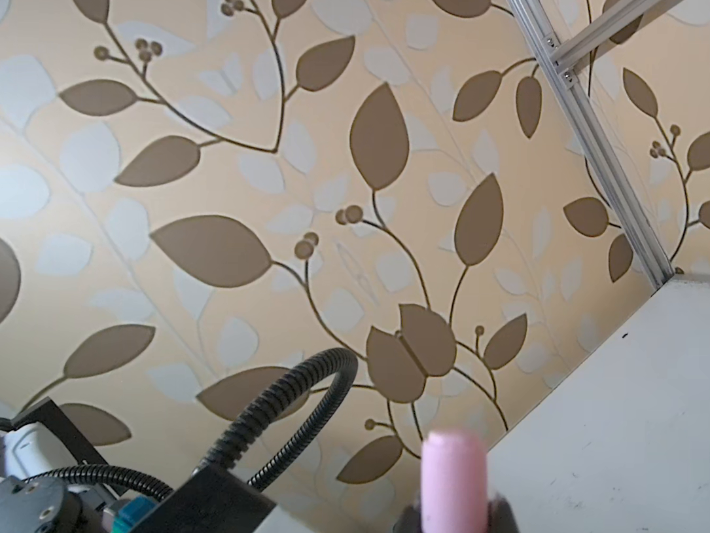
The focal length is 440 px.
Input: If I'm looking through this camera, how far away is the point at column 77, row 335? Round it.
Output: Approx. 68 cm.
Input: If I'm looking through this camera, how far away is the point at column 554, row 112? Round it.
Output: Approx. 74 cm.
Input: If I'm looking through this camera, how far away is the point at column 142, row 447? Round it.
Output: Approx. 69 cm.
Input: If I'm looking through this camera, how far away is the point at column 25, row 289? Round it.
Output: Approx. 68 cm.
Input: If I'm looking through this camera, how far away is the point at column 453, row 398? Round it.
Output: Approx. 73 cm.
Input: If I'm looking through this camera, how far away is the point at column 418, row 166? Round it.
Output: Approx. 72 cm.
